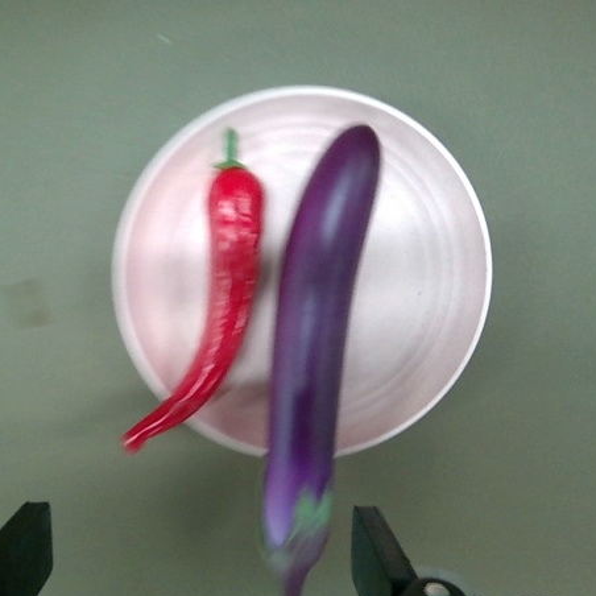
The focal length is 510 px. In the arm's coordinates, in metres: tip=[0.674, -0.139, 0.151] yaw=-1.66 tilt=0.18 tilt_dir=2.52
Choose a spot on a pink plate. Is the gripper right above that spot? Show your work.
Pink plate: pixel (421, 302)
Spot straight below the gripper: (240, 369)
Error right in the image ≈ 0.103 m
Error up in the image ≈ 0.039 m
Image right, in the arm's axes = (cos(yaw), sin(yaw)) = (cos(-1.66), sin(-1.66)) = (-0.089, -0.996)
Image up, in the arm's axes = (-sin(yaw), cos(yaw)) = (0.996, -0.089)
Move = error right · image right + error up · image up = 0.103 · (-0.089, -0.996) + 0.039 · (0.996, -0.089) = (0.030, -0.106) m
Goal = tip + move = (0.674, -0.139) + (0.030, -0.106) = (0.704, -0.245) m
Length of the move = √(0.030² + (-0.106)²) = 0.110 m
Lined up (within 0.02 m)? 0.110 ≥ 0.02, so no
